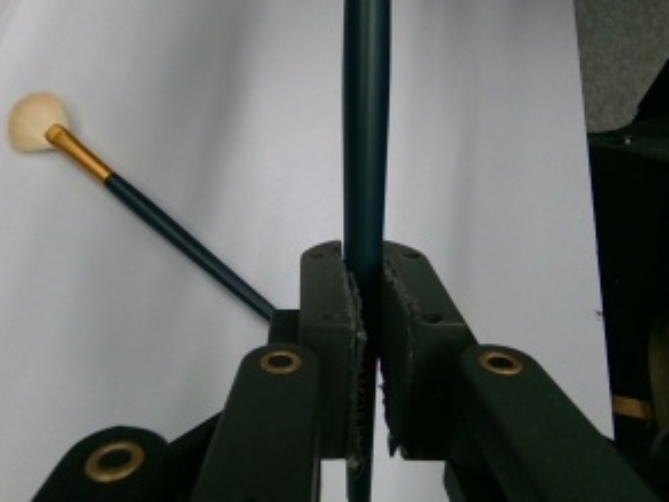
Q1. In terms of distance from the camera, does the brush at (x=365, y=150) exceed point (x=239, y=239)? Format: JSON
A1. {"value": false}

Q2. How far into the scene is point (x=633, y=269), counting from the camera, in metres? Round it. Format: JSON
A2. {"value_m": 0.31}

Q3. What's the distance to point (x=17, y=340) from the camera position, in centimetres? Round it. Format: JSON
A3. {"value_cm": 18}

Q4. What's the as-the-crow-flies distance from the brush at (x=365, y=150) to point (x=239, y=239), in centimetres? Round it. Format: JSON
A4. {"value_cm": 12}

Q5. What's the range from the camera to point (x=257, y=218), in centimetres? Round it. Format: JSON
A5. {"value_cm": 20}

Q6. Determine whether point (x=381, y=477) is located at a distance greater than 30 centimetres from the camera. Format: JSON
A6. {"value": false}

